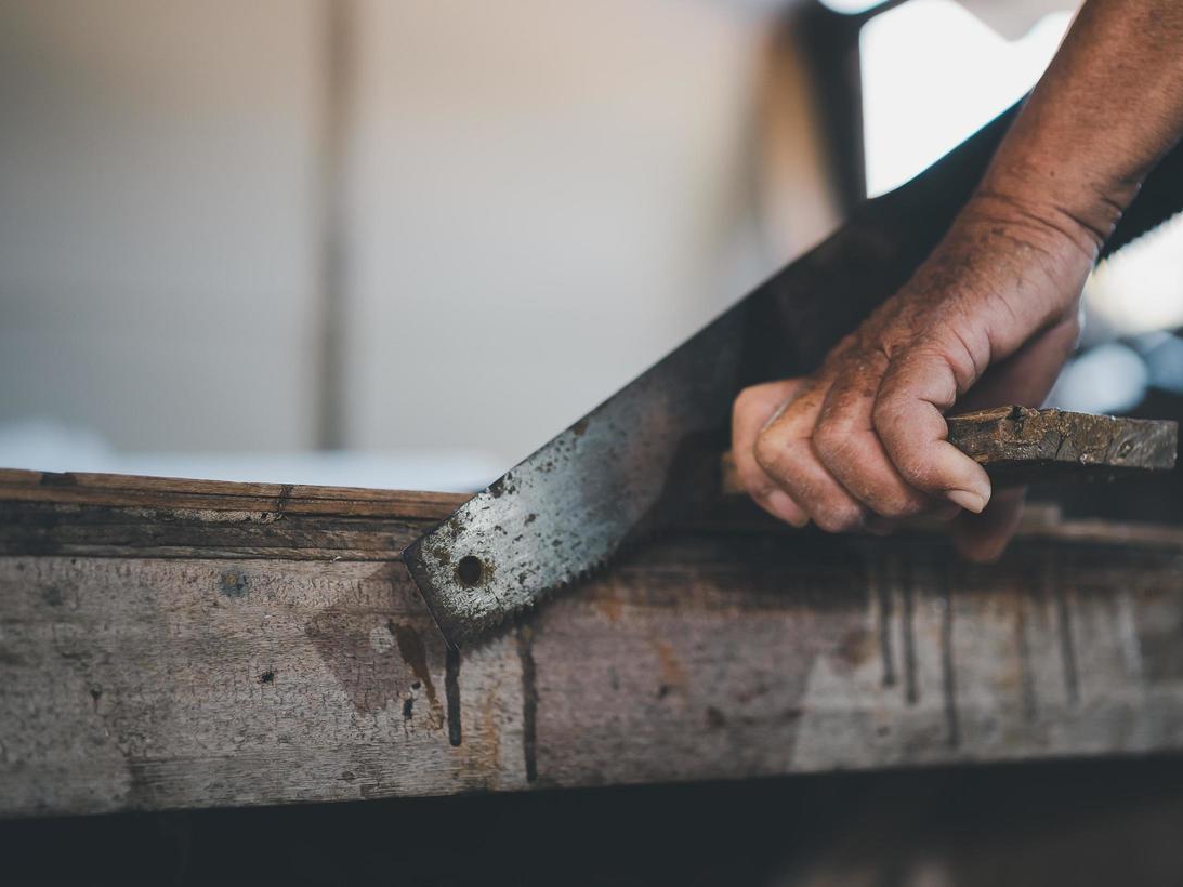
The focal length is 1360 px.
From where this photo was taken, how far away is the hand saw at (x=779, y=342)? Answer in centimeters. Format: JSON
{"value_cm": 46.3}
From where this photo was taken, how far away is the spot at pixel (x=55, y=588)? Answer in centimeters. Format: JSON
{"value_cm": 34.7}
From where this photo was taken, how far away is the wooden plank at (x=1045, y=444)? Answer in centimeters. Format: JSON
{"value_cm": 35.2}
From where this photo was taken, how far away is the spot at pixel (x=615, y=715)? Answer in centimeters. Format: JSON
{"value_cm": 41.9}
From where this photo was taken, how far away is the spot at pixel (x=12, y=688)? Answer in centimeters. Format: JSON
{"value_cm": 34.0}
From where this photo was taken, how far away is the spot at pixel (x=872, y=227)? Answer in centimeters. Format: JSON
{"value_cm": 48.2}
